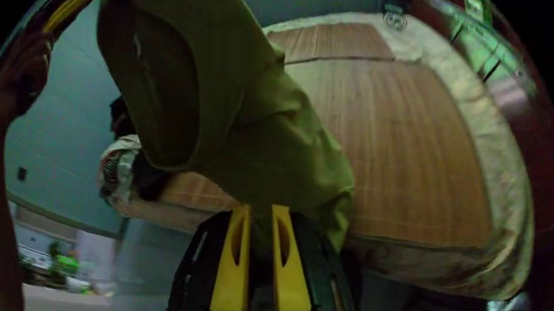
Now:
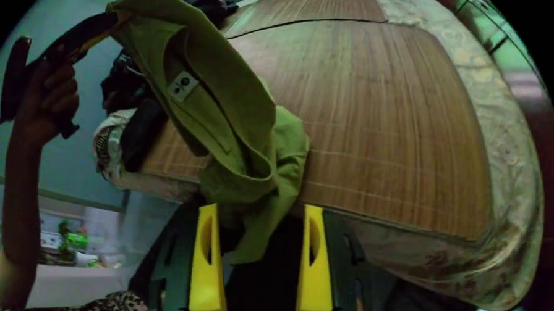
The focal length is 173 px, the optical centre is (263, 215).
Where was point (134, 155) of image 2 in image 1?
[152, 183]
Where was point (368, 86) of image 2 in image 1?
[391, 128]
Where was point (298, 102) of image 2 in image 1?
[337, 139]
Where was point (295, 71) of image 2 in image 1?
[326, 111]
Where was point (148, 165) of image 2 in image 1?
[170, 194]
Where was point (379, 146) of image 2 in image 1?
[407, 182]
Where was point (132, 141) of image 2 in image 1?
[147, 168]
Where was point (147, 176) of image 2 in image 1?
[169, 205]
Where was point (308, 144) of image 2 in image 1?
[354, 180]
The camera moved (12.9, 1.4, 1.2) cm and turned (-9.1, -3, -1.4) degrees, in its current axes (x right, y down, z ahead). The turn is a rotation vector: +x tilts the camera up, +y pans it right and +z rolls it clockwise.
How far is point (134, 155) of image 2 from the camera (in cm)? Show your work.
In image 1: (152, 183)
Lens distortion: too large to triangulate
Estimated depth ≈ 57.3 cm
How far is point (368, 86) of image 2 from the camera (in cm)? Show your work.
In image 1: (391, 128)
Lens distortion: too large to triangulate
Estimated depth ≈ 27.8 cm
